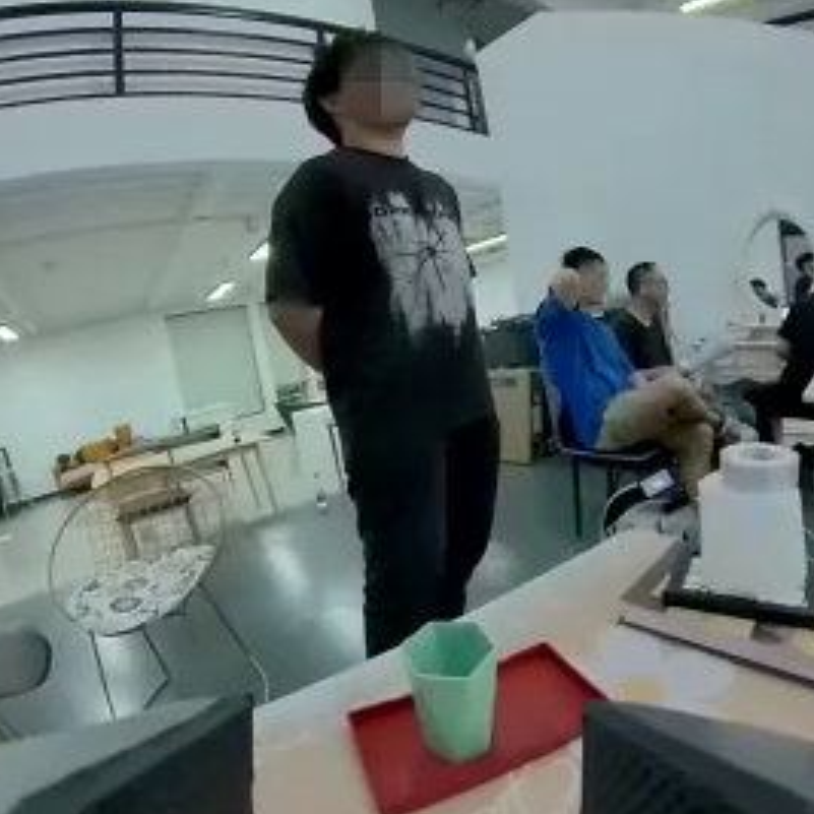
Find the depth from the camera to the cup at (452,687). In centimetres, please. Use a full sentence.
The cup at (452,687) has a depth from the camera of 28.4 cm.

